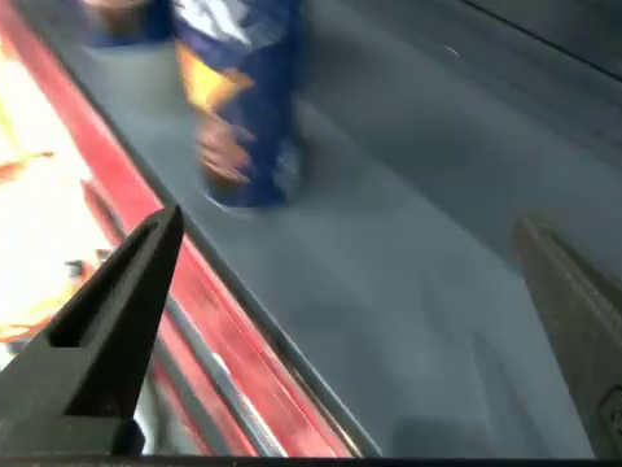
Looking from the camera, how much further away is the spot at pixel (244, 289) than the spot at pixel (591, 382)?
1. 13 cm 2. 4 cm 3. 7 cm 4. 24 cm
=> 1
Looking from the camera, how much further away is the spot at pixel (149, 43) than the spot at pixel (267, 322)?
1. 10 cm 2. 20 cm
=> 1
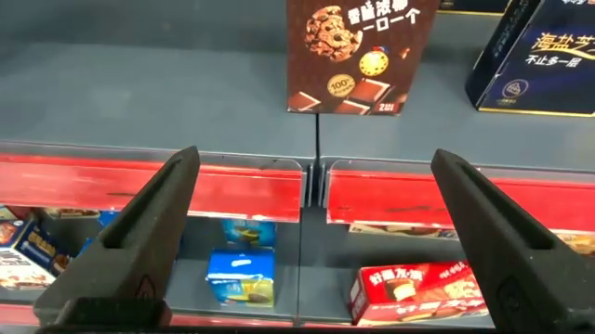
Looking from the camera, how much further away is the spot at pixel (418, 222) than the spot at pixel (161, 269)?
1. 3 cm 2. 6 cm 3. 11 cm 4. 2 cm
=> 3
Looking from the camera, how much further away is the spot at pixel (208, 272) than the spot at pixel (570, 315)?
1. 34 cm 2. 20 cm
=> 1
